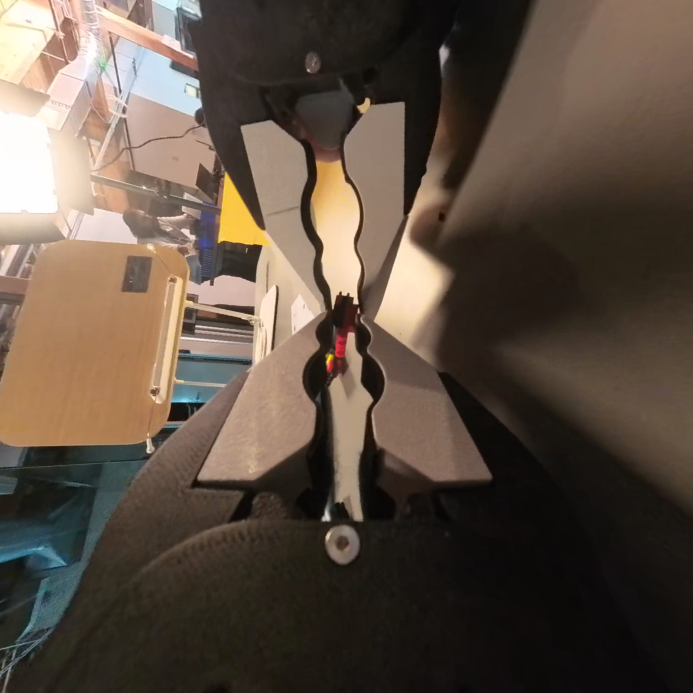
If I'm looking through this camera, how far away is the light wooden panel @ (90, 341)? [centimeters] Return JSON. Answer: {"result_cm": 46.7}
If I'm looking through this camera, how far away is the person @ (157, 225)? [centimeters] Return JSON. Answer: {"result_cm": 278.4}
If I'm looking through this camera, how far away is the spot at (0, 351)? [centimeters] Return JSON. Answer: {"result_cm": 291.8}
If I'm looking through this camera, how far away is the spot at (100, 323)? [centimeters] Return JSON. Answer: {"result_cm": 47.7}
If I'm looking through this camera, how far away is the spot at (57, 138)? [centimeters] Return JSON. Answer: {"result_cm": 69.4}
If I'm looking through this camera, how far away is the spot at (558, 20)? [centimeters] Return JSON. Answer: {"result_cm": 10.3}
